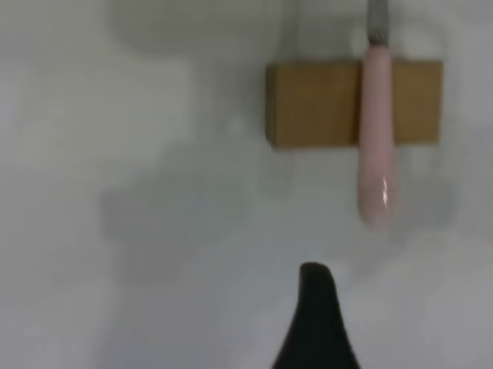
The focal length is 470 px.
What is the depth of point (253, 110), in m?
0.214
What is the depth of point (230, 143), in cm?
21.7
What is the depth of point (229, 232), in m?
0.224
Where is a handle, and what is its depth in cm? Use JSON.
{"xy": [377, 138], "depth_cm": 17.0}
